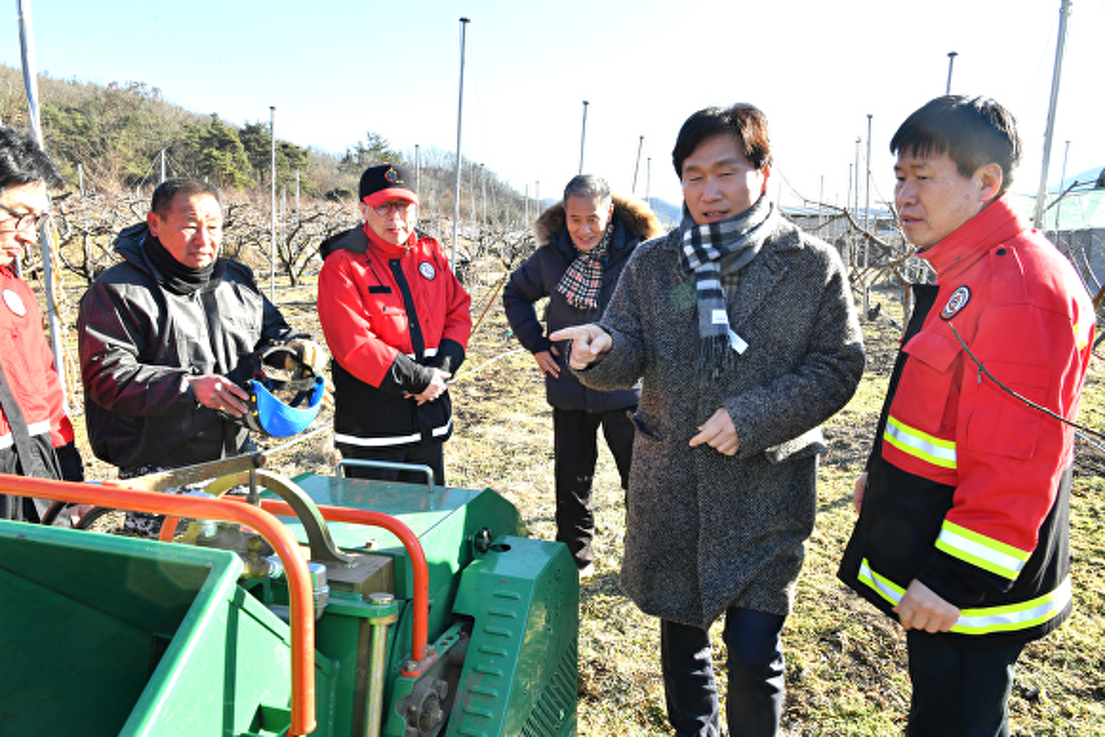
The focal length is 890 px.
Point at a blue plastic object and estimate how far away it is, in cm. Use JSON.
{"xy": [282, 412], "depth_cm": 245.1}
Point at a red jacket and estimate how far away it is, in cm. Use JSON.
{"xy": [980, 435], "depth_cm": 174.6}
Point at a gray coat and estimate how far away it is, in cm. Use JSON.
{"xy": [766, 402], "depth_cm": 215.2}
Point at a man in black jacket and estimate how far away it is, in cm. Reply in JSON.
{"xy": [576, 301], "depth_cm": 349.6}
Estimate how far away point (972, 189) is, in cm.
190.0
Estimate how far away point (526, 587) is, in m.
2.06
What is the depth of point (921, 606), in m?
1.81
